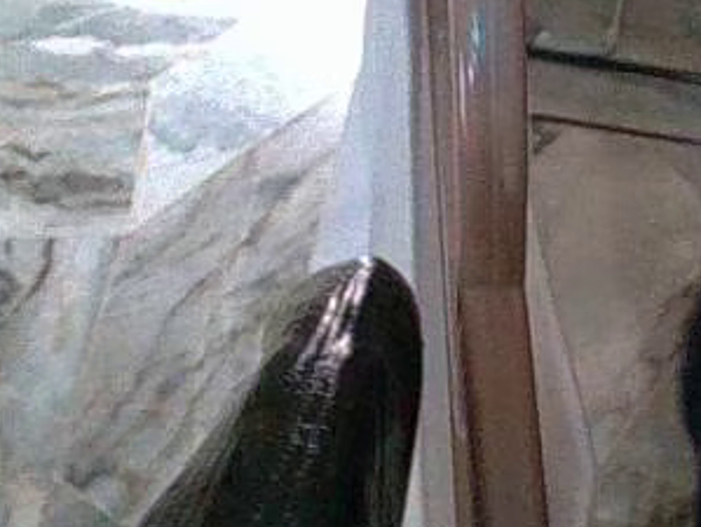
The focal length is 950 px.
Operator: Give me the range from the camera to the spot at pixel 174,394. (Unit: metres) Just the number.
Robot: 0.975
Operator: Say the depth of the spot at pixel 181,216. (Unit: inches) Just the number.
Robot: 45.2
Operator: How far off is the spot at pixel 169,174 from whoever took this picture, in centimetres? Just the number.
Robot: 120.2
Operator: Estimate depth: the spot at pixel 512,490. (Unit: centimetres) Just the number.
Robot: 10.2
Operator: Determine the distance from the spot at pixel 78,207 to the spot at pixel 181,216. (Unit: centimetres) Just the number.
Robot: 12.1
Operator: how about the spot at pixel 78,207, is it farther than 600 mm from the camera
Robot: yes
